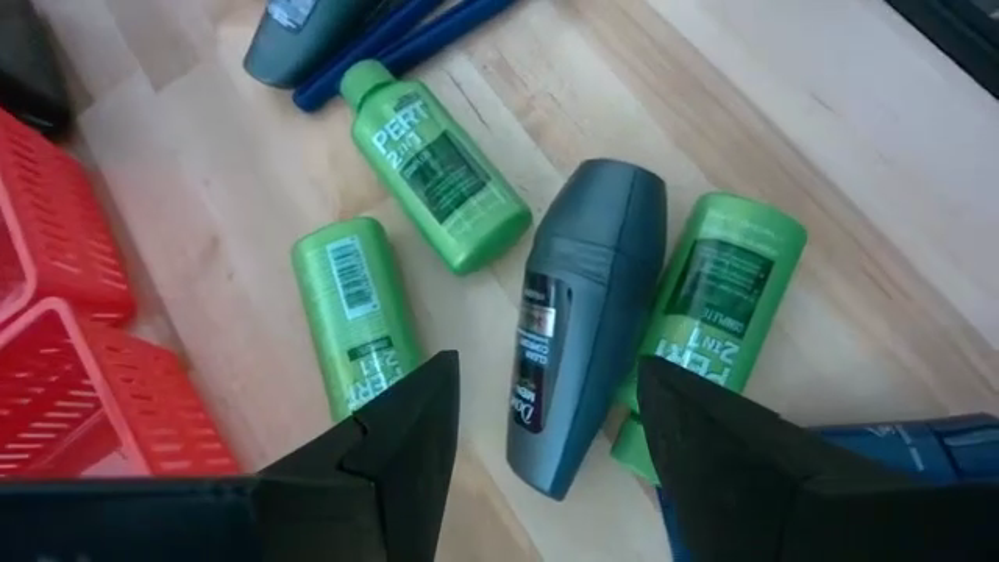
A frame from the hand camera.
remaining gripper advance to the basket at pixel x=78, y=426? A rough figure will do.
About 4 in along the axis.

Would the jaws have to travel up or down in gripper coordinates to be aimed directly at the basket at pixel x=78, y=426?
Go down.

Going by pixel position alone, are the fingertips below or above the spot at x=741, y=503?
In the 2D image, the fingertips are above the spot at x=741, y=503.

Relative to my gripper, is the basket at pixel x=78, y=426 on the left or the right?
Going by the photo, left.

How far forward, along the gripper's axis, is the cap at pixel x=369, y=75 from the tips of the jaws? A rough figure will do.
Close to 5 in.

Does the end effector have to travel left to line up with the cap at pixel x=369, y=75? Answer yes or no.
Yes

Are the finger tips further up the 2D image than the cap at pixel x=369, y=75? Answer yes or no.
No.

